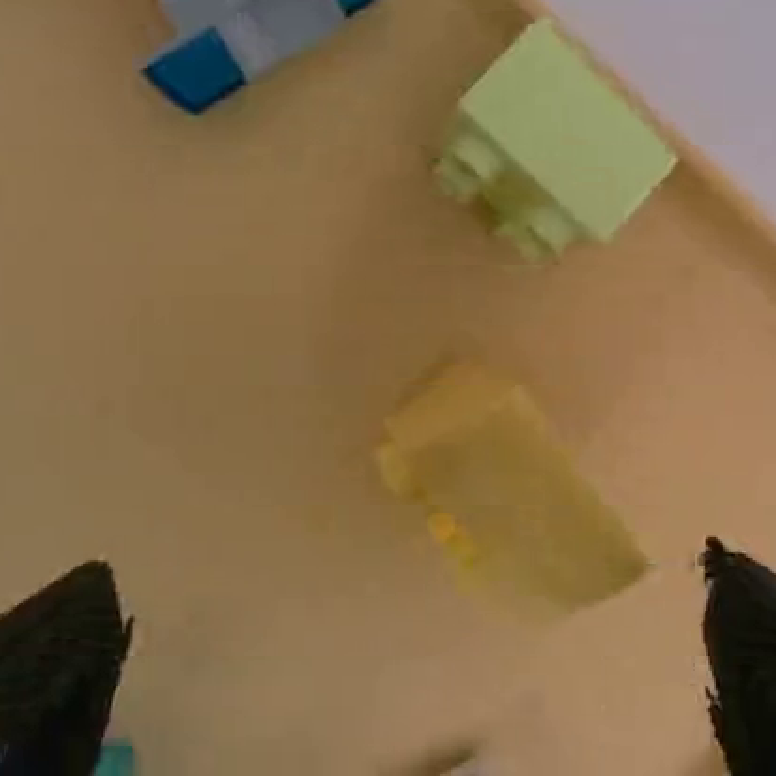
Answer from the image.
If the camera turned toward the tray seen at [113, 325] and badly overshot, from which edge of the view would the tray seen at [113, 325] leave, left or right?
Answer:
right
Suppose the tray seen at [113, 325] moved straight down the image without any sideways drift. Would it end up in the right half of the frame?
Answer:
no
